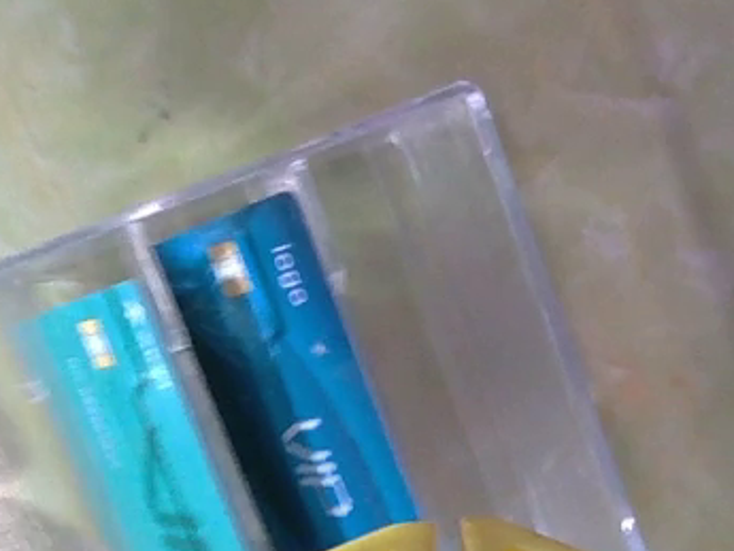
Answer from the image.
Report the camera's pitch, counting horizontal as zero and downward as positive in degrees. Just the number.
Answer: 83
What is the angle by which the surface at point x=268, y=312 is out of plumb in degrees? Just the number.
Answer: 48
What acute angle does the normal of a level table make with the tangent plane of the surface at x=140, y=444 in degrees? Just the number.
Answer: 46
